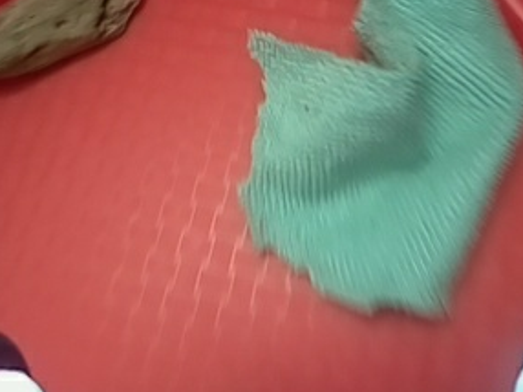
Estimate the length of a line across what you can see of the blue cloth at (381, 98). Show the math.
Actual size ≈ 7.8 cm
Edge pixels: (249, 42), (511, 154)
Size in the image = √((511 − 249)² + (154 − 42)²) = 285 px
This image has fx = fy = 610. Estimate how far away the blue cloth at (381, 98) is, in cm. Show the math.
Depth = focal length × actual size ÷ size in the image = 610 × 7.8 ÷ 285 = 16.7 cm
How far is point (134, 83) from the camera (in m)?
0.20
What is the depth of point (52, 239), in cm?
18.5
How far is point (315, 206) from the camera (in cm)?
17.0
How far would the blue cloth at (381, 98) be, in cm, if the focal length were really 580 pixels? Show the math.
Depth = focal length × actual size ÷ size in the image = 580 × 7.8 ÷ 285 = 15.9 cm
